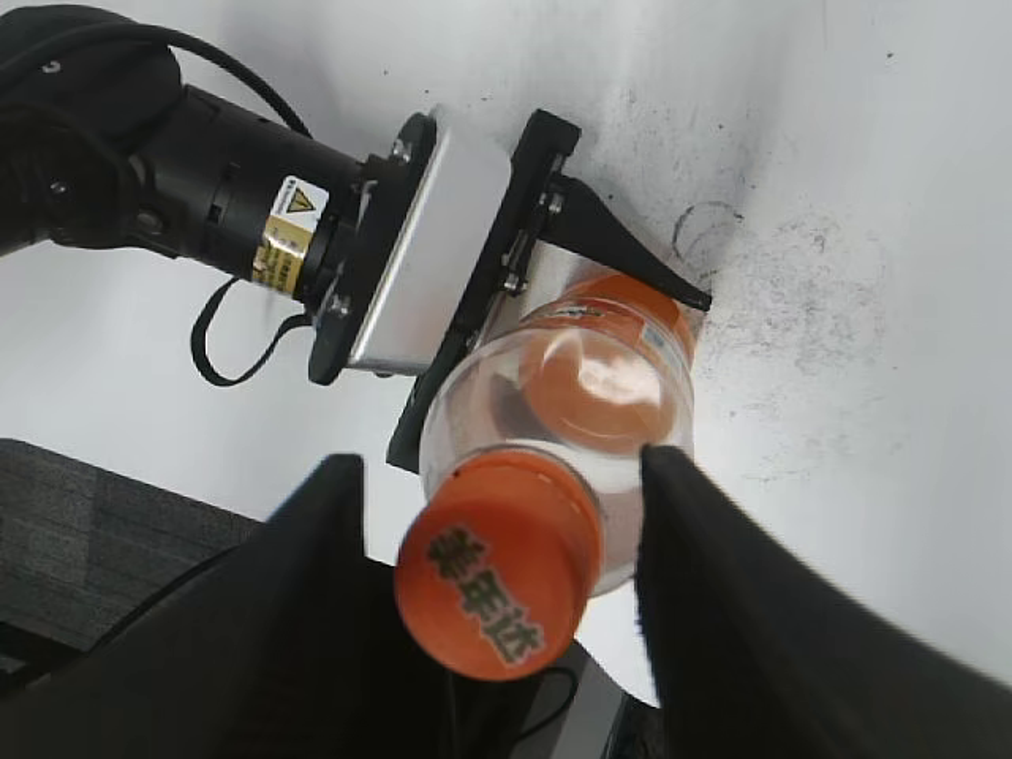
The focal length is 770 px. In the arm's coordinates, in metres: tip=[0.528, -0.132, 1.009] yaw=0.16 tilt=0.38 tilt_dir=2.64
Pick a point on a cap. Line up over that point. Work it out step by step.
Cap: at (498, 577)
Where the gripper would land: (501, 512)
Error right in the picture ~ 0.005 m
Error up in the picture ~ -0.003 m
Picture right, in the arm's axes = (cos(yaw), sin(yaw)) = (cos(0.16), sin(0.16)) = (0.987, 0.159)
Picture up, in the arm's axes = (-sin(yaw), cos(yaw)) = (-0.159, 0.987)
Move = error right * picture right + error up * picture up = 0.005 * (0.987, 0.159) + (-0.003) * (-0.159, 0.987) = (0.005, -0.002) m
New position = tip + move = (0.528, -0.132) + (0.005, -0.002) = (0.533, -0.134) m
Length of the move = sqrt(0.005**2 + (-0.002)**2) = 0.005 m
Lined up already (within 0.02 m)? 0.005 < 0.02, so yes
